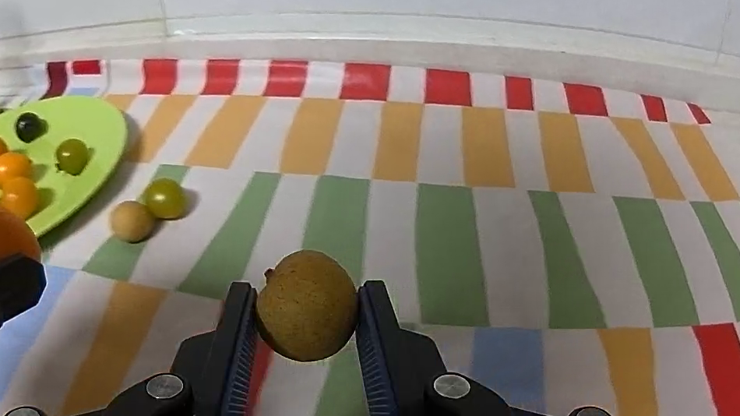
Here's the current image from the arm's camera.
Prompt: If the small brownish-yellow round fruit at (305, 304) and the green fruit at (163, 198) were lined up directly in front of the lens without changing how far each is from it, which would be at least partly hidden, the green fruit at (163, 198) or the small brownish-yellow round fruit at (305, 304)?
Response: The green fruit.

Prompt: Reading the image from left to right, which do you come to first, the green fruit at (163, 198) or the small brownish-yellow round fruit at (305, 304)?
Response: The green fruit.

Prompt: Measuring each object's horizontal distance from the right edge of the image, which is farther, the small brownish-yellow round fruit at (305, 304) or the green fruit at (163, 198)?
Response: The green fruit.

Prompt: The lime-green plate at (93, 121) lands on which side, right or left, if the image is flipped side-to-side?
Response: Right.

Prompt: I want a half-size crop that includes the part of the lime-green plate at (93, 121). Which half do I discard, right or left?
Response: Right.

